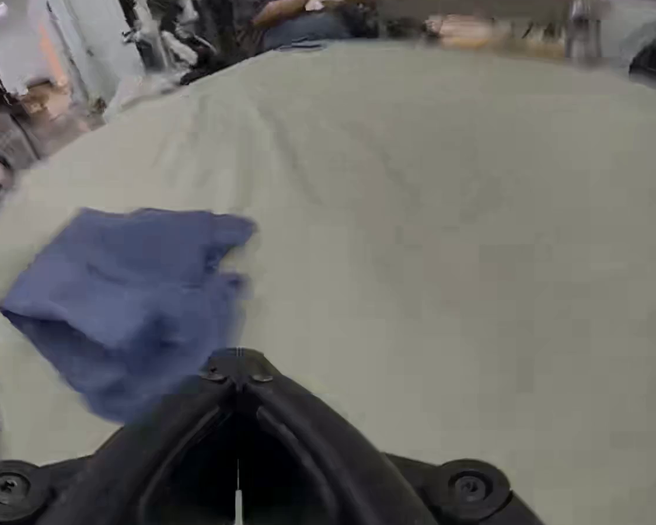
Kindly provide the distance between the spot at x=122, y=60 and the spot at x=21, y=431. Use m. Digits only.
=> 4.117
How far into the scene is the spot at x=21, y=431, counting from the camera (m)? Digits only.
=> 0.148
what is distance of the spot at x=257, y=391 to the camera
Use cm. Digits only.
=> 8.6
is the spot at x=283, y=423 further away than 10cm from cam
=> No
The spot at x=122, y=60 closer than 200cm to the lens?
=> No
